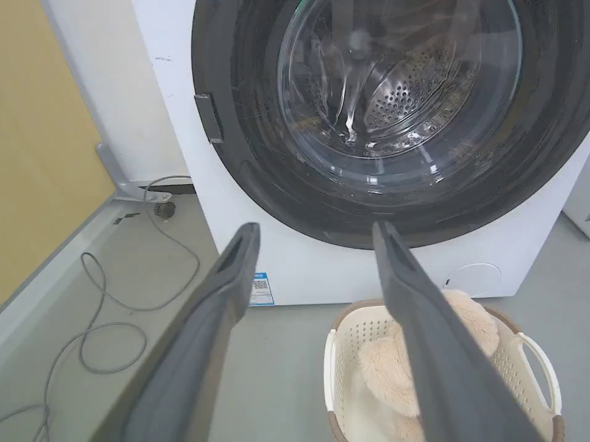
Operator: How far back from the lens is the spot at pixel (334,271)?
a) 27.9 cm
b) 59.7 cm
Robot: b
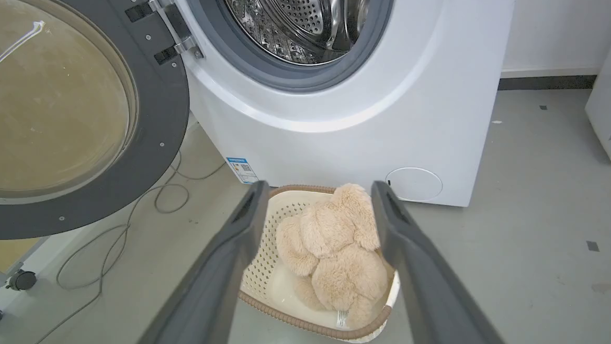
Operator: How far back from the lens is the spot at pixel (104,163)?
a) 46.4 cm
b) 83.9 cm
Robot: a
